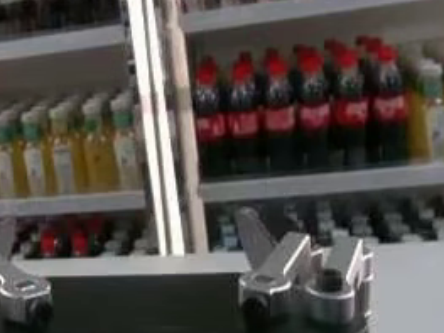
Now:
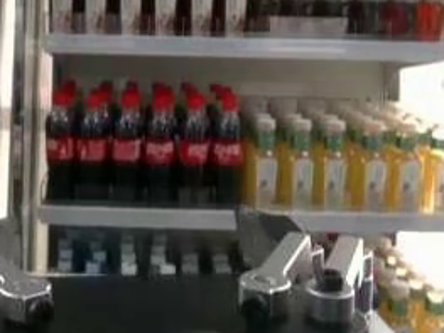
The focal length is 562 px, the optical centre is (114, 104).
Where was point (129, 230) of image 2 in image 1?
[289, 199]
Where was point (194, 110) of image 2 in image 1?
[347, 67]
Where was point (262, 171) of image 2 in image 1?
[433, 121]
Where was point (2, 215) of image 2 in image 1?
[166, 198]
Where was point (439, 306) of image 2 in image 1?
out of view
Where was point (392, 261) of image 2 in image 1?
out of view
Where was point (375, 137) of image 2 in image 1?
out of view
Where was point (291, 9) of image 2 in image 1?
out of view
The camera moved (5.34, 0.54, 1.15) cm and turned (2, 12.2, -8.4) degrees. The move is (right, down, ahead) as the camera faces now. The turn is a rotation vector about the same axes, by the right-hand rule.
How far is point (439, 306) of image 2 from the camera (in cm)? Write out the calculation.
Same point in image 1: out of view, so can't triangulate
Depth: about 114.7 cm
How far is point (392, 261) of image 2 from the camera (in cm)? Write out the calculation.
Same point in image 1: out of view, so can't triangulate
Depth: about 127.0 cm
